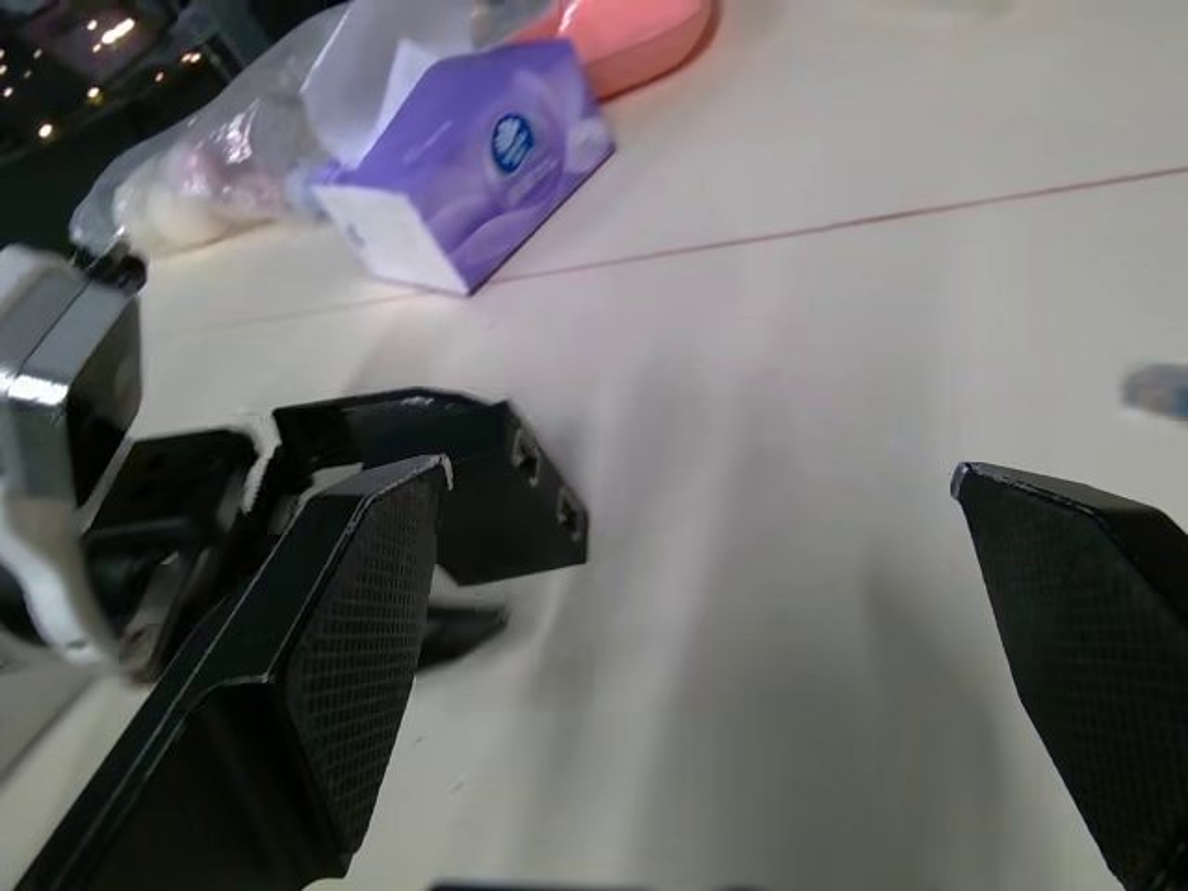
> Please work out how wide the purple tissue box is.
9.1 cm.
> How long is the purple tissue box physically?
14.4 cm.
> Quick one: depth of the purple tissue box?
33.6 cm.
